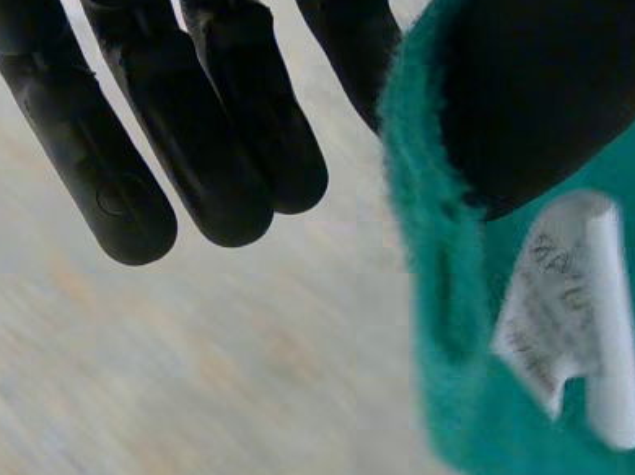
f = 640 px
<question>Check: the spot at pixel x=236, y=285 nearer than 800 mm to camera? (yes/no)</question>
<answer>Yes.</answer>
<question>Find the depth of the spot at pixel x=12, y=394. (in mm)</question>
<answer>547 mm.</answer>
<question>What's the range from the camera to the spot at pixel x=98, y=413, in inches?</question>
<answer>21.1 in.</answer>
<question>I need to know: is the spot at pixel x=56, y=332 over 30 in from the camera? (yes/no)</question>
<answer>No.</answer>
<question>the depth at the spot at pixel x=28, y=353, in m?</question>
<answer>0.554 m.</answer>
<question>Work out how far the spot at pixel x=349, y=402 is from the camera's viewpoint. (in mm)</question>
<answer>521 mm.</answer>
